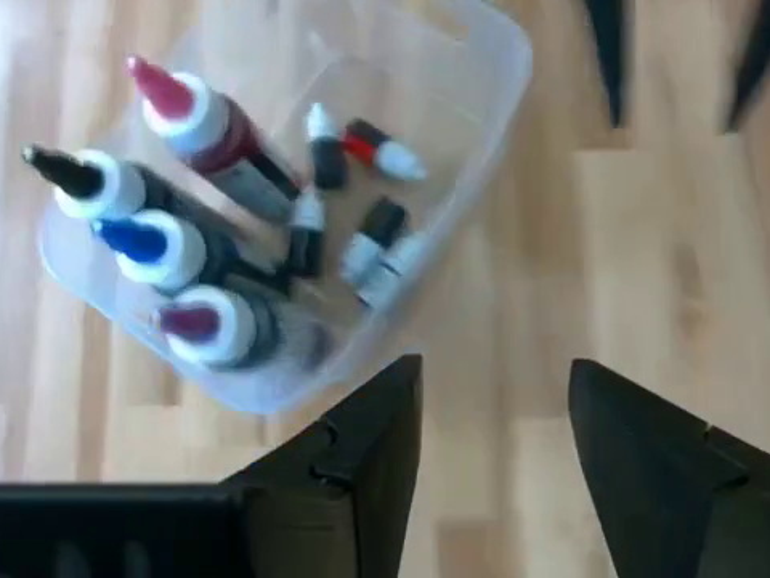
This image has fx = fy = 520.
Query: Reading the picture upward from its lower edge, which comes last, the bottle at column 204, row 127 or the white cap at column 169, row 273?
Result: the bottle
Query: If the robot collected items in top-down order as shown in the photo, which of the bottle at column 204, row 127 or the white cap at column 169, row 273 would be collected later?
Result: the white cap
